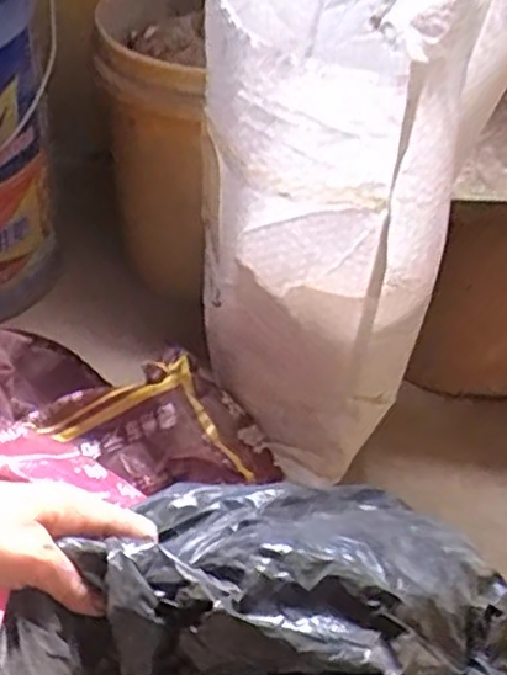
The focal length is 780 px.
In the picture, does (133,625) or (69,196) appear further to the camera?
(69,196)

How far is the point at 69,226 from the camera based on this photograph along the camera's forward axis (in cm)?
100.7

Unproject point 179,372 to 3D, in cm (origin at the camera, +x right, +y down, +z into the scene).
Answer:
(-6.5, 3.3, 68.4)

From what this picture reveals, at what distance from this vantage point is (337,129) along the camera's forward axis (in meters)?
0.525

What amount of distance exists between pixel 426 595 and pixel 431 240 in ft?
0.907

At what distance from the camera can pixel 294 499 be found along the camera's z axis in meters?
0.477

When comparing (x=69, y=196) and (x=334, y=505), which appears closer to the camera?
(x=334, y=505)

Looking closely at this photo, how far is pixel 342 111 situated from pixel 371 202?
2.54 inches

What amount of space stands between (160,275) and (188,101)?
0.216 m

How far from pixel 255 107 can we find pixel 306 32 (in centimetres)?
17.7

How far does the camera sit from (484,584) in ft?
1.456

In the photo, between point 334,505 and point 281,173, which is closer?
point 334,505

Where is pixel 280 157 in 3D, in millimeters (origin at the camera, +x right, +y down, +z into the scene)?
(15, -112, 548)

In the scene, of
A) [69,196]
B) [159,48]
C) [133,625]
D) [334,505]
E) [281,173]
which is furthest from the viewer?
[69,196]

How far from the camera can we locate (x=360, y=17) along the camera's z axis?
66.8 centimetres

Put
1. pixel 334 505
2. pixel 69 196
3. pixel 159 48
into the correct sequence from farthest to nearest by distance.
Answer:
pixel 69 196, pixel 159 48, pixel 334 505

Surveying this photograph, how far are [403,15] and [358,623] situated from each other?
466 millimetres

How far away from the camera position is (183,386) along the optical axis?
0.678 meters

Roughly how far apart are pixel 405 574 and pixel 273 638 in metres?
0.090

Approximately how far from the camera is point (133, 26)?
0.953 m

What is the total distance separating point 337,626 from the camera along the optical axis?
393mm

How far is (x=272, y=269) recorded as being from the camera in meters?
0.613

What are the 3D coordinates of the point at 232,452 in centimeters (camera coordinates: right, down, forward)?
(-1.9, 10.2, 67.5)
